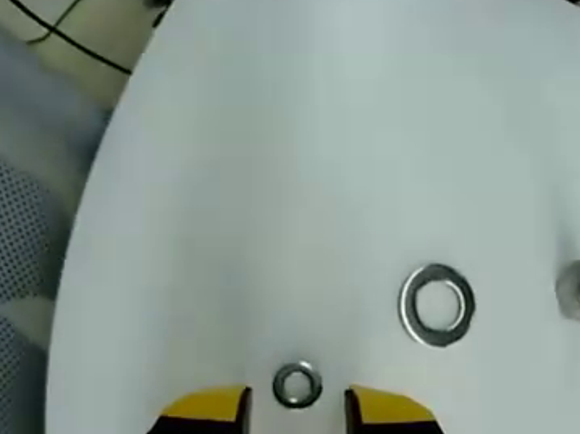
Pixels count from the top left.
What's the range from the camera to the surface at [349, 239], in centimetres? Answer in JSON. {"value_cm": 14.2}
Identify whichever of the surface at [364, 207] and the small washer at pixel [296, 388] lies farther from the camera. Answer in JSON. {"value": "surface at [364, 207]"}
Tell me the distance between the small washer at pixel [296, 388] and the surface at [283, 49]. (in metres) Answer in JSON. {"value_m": 0.183}
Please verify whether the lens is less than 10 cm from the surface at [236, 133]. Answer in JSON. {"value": false}
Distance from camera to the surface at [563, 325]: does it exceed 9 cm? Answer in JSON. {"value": true}
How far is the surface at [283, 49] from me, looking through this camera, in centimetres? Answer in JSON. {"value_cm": 19.2}
